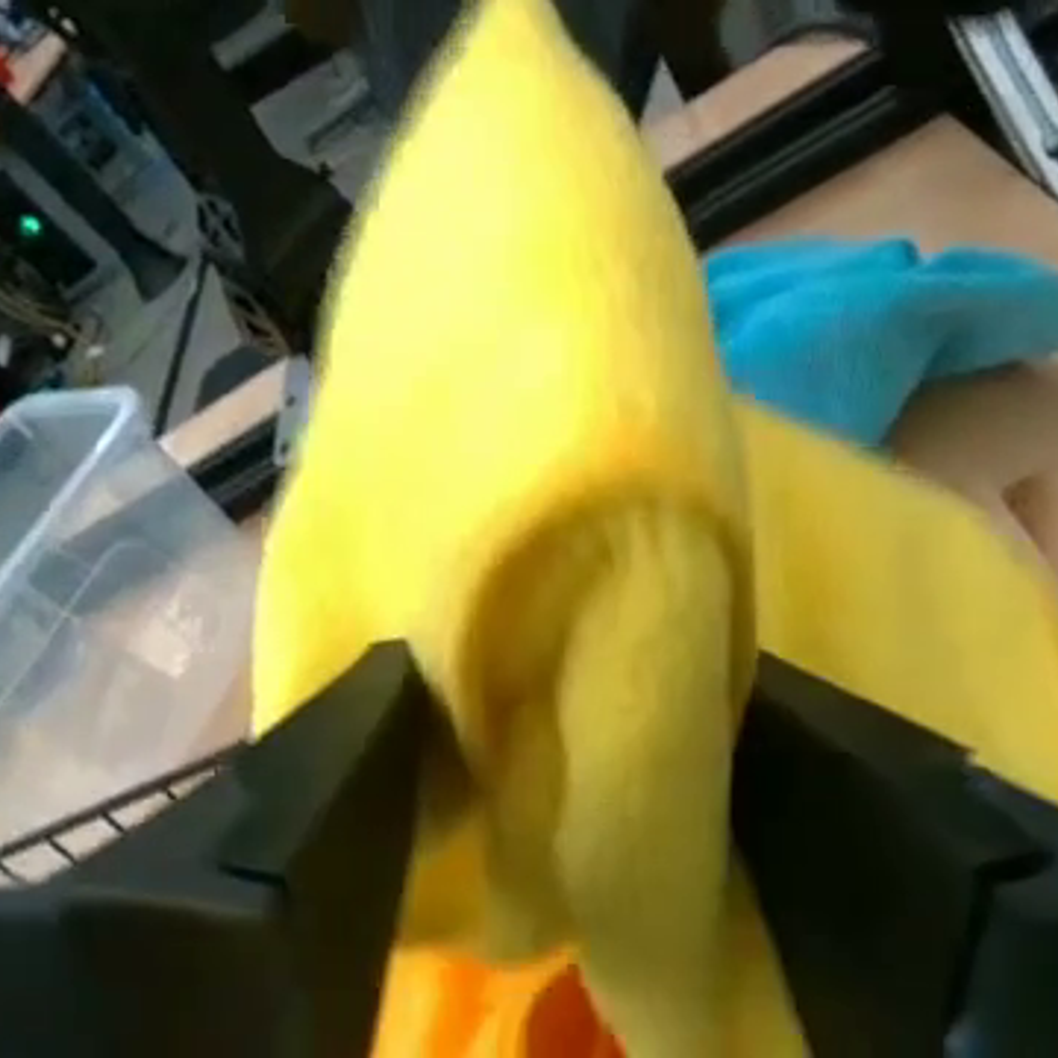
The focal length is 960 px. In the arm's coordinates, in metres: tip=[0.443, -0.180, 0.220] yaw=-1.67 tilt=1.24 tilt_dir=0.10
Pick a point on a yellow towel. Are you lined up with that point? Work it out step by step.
Yellow towel: at (562, 630)
Going straight down, the gripper lands at: (569, 704)
Offset right in the image ~ 0.009 m
Offset up in the image ~ -0.010 m (as if seen from straight overhead; perspective puts the point's pixel above the landing spot)
Image right, in the arm's axes = (cos(yaw), sin(yaw)) = (cos(-1.67), sin(-1.67)) = (-0.099, -0.995)
Image up, in the arm's axes = (-sin(yaw), cos(yaw)) = (0.995, -0.099)
Move = offset right * image right + offset up * image up = 0.009 * (-0.099, -0.995) + (-0.010) * (0.995, -0.099) = (-0.011, -0.008) m
Goal = tip + move = (0.443, -0.180) + (-0.011, -0.008) = (0.432, -0.188) m
Distance to move = sqrt((-0.011)**2 + (-0.008)**2) = 0.014 m
Lined up (within 0.02 m)? 0.014 < 0.02, so yes
